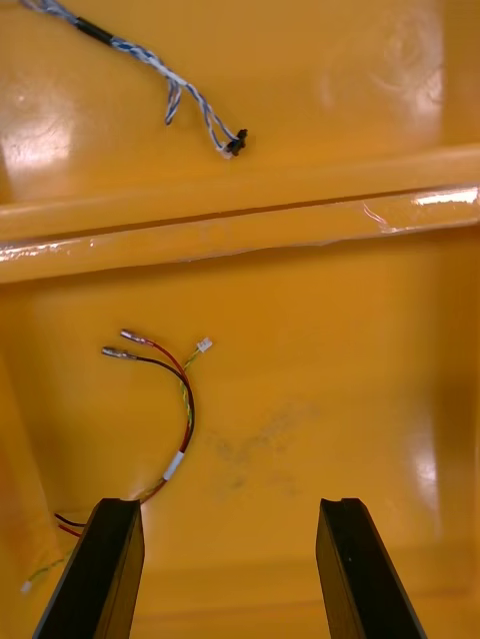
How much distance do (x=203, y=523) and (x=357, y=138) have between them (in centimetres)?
26.8

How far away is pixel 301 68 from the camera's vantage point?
0.683ft

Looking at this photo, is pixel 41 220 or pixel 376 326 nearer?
pixel 41 220

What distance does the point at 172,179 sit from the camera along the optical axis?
0.222 meters

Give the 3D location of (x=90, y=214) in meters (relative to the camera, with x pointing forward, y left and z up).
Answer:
(0.166, 0.060, 0.044)

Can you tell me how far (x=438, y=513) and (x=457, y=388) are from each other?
95 mm

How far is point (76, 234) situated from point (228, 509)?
211 millimetres

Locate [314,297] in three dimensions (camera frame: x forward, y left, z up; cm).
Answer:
(23.9, -5.0, 1.3)

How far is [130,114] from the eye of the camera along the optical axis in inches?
8.45

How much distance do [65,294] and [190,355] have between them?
8.5cm

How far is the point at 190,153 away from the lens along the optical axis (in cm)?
21.9

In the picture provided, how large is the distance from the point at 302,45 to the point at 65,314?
0.664ft

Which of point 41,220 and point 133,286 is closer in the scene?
point 41,220

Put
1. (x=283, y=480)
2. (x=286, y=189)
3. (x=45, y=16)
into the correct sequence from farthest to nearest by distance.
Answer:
(x=283, y=480), (x=45, y=16), (x=286, y=189)

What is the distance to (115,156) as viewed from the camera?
0.220 metres

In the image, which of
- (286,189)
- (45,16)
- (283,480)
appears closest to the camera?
(286,189)

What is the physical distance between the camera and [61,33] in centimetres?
20.5

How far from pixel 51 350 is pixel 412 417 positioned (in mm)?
237

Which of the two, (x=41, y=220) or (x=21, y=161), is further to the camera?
(x=21, y=161)

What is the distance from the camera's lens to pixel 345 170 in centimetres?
16.1

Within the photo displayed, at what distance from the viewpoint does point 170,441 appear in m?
0.263

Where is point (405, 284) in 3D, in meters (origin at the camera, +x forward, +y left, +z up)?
(0.236, -0.105, 0.021)

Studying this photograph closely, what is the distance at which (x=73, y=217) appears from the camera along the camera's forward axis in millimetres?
167
